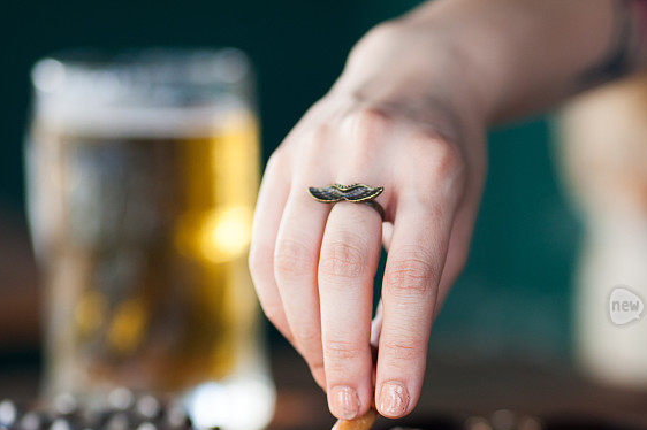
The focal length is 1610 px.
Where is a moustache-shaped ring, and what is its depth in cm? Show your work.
Location: (349, 196)
Opposite edges: (309, 190), (383, 208)
Size in pixels = √((383 - 309)² + (208 - 190)²) = 76 px
Real size ≈ 2.6 cm
Distance = focal length × real size / size in pixels = 1610 × 2.6 / 76 = 55.1 cm
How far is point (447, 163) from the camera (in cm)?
54.5
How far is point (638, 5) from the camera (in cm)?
73.8
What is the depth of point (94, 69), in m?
0.806
